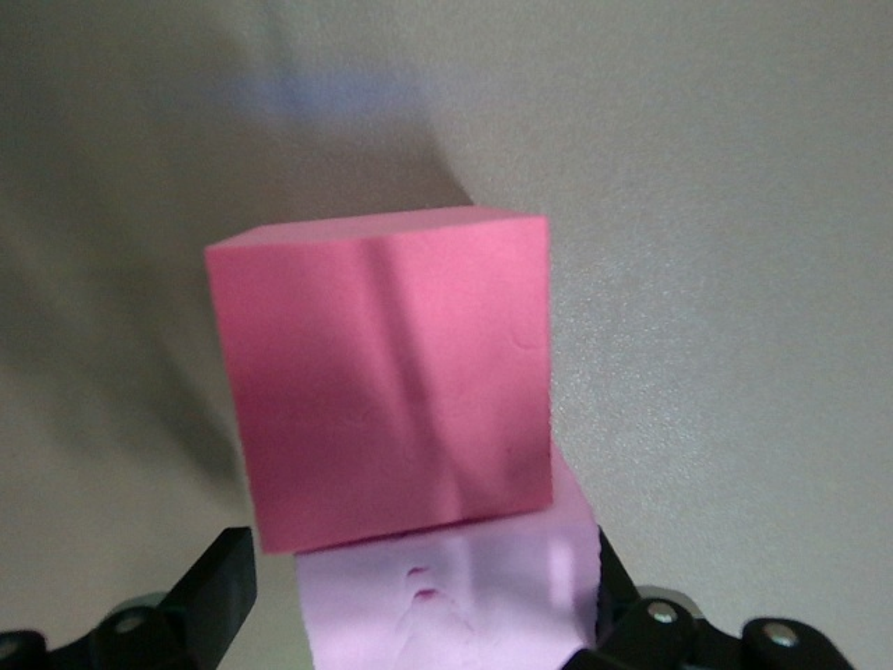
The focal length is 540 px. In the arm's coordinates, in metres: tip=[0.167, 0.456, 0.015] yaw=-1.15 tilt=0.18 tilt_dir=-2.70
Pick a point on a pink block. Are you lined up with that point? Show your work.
Pink block: pixel (447, 609)
Going straight down, the gripper lands at: (414, 533)
Offset right in the image ≈ 0.009 m
Offset up in the image ≈ 0.013 m (measured in the arm's xy plane; from this camera angle, the point appears below the landing spot)
Image right, in the arm's axes = (cos(yaw), sin(yaw)) = (cos(-1.15), sin(-1.15)) = (0.408, -0.913)
Image up, in the arm's axes = (-sin(yaw), cos(yaw)) = (0.913, 0.408)
Move = offset right × image right + offset up × image up = 0.009 × (0.408, -0.913) + 0.013 × (0.913, 0.408) = (0.016, -0.003) m
Goal = tip + move = (0.167, 0.456) + (0.016, -0.003) = (0.183, 0.453) m
Length of the move = √(0.016² + (-0.003)²) = 0.016 m
Lined up (within 0.02 m)? 0.016 < 0.02, so yes
